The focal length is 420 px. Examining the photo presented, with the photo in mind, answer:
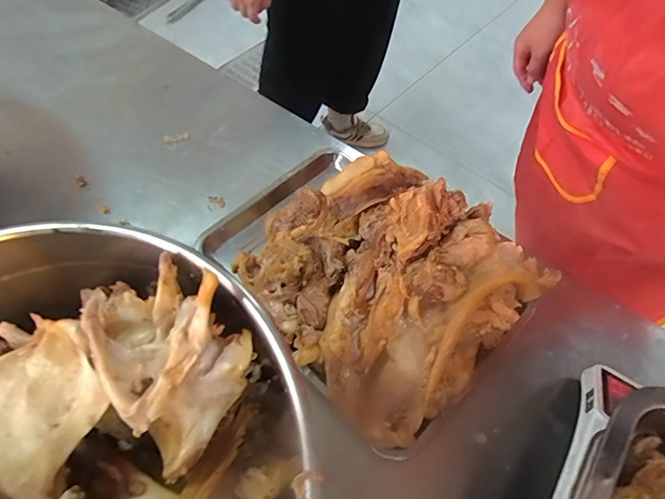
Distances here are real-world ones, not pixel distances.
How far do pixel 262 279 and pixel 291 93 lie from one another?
898 mm

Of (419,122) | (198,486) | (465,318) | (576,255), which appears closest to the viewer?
(198,486)

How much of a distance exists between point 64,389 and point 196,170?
1.373 ft

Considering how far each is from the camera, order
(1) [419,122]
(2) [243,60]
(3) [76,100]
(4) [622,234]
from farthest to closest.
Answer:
(2) [243,60] > (1) [419,122] > (3) [76,100] > (4) [622,234]

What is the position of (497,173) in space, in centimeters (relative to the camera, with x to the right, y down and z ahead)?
(67.6, -31.2, 172.6)

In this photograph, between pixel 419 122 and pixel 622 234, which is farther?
pixel 419 122

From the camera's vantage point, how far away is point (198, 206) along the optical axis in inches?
22.37

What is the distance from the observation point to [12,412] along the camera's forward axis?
0.243 m

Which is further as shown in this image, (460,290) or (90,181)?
(90,181)

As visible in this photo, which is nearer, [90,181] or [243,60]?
[90,181]

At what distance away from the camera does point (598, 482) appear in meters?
0.266

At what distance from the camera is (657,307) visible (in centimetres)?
55.2

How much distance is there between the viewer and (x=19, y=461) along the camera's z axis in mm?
237

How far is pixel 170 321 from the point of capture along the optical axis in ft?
0.869

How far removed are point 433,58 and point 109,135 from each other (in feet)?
5.847

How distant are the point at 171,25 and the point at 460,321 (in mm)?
2412

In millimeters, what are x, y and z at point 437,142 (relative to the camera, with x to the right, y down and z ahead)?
(450, -458, 1798)

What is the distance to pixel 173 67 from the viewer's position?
2.428ft

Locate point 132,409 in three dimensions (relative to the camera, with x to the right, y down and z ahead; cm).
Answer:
(-10.9, 8.7, 23.0)

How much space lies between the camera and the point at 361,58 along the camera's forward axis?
1268mm

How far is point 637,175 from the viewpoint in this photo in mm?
433

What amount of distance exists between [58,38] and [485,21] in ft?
6.813

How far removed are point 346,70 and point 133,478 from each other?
1211mm
